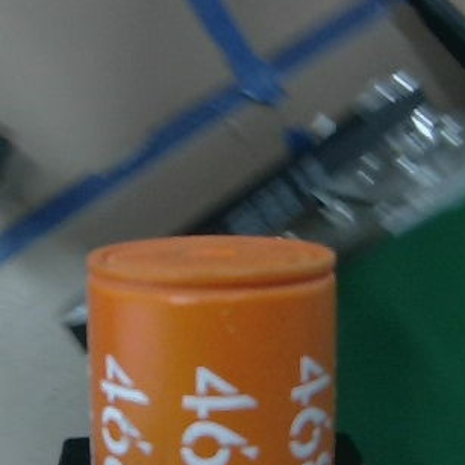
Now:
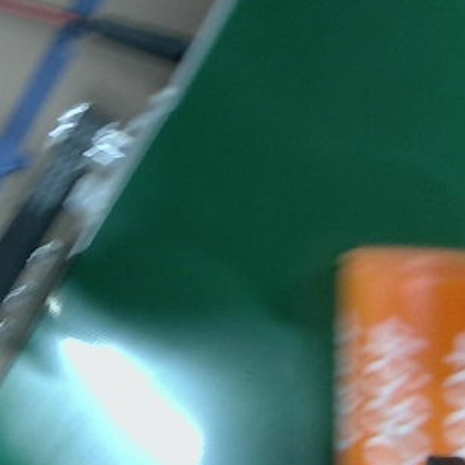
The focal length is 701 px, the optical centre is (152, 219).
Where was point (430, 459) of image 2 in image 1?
on the gripper
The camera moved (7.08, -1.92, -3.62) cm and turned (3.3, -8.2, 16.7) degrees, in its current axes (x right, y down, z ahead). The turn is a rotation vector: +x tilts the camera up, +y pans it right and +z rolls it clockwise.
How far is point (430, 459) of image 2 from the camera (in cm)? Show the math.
Same point in image 1: it moves with the camera, so can't triangulate
Depth ≈ 14.2 cm
